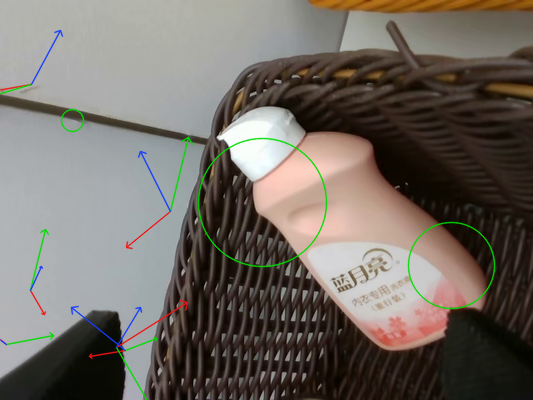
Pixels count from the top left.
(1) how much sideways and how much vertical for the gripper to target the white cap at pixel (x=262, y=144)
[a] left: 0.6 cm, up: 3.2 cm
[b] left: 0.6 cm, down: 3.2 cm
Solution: [a]
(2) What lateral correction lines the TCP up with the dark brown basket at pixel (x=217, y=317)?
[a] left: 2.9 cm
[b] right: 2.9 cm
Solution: [a]
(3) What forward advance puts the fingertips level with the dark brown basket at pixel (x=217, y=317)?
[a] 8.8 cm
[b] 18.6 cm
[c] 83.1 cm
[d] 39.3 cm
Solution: [a]
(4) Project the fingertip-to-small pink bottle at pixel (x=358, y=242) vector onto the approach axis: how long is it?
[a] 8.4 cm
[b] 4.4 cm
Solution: [b]
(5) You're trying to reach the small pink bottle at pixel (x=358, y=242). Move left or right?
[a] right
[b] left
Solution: [a]
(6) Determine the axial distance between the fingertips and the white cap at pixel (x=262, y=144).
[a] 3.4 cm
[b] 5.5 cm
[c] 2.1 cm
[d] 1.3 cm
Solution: [b]
